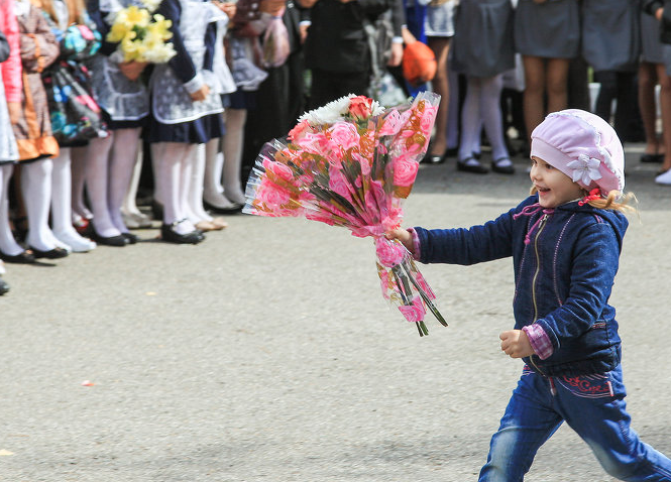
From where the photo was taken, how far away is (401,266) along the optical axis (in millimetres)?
8147

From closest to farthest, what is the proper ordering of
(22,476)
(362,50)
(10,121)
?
1. (22,476)
2. (10,121)
3. (362,50)

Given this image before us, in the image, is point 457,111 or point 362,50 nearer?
point 362,50

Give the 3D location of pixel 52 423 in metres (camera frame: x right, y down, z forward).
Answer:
(-1.09, 0.70, 10.63)

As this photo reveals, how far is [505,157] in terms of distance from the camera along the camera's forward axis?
22.0 meters

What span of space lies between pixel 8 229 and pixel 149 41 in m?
1.40

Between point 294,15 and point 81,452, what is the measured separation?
10078mm

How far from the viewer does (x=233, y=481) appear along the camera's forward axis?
941cm

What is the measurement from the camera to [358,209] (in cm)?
810

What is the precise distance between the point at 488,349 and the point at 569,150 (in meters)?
5.02

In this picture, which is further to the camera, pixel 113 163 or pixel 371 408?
pixel 113 163

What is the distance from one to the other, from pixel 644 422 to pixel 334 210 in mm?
2802

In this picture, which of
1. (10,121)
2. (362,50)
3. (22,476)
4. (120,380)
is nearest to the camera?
(22,476)

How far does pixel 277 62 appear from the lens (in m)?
19.2

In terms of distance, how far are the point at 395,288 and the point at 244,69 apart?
1072 cm

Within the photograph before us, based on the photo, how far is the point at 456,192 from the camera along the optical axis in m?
20.3

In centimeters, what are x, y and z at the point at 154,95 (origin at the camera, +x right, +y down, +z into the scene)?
(-113, -91, 1723)

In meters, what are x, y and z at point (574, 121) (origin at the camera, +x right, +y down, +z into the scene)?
(0.68, -0.34, 7.76)

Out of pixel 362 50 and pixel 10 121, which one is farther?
pixel 362 50

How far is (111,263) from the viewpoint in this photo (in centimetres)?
1619

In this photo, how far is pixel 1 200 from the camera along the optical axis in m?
15.9

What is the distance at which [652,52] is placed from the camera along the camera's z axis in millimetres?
21519

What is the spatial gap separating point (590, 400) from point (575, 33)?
14053mm
